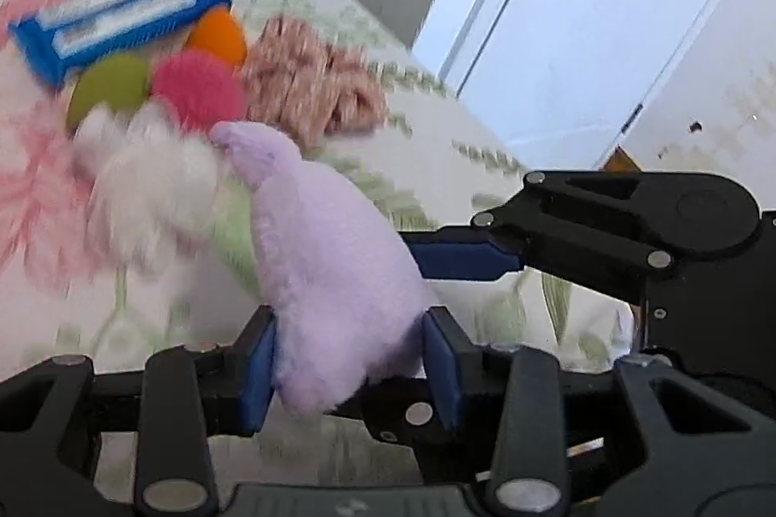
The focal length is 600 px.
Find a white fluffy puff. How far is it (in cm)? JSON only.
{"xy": [154, 176], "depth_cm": 25.3}
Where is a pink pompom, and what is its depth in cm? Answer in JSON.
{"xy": [199, 85], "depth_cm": 30.7}
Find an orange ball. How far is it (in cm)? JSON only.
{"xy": [217, 34], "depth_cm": 34.7}
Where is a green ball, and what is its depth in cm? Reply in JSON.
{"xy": [114, 81], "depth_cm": 29.9}
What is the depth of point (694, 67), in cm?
139.5
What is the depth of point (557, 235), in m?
0.188
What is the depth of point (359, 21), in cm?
50.7
